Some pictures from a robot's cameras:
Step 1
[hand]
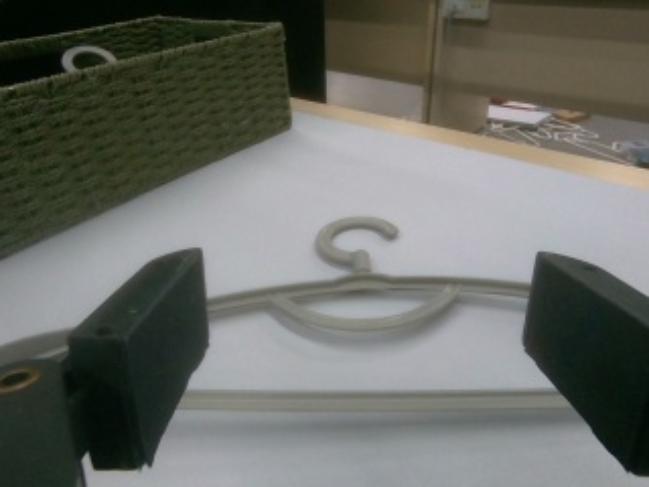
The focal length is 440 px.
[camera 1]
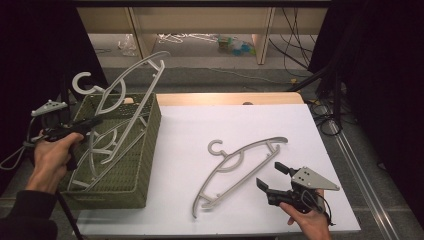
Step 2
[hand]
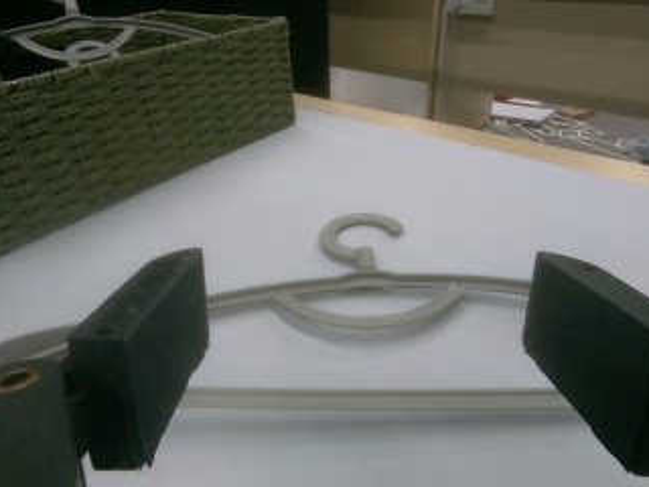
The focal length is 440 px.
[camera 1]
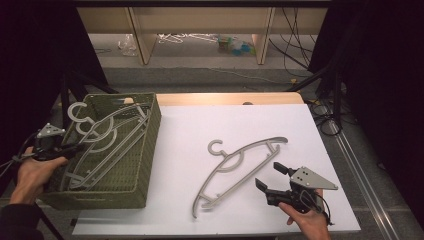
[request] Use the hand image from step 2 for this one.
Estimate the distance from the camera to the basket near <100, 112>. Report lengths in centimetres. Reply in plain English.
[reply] The camera is 37.0 cm from the basket near <100, 112>.
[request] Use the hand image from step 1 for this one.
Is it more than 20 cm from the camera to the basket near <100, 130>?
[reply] Yes.
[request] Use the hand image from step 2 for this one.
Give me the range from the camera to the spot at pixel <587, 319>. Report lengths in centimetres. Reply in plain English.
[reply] Looks like 8.1 cm.
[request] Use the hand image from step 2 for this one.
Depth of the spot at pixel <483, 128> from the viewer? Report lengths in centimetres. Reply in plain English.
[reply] 220.5 cm from the camera.
